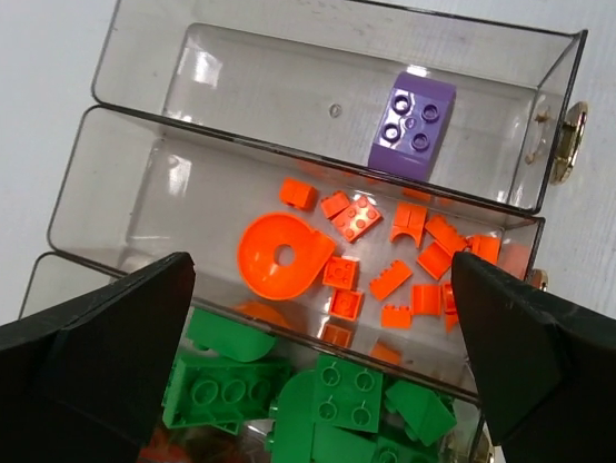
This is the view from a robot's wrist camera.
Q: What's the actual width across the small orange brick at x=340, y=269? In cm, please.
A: Looks like 1.8 cm.
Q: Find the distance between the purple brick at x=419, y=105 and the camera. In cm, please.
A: I'd estimate 22.8 cm.
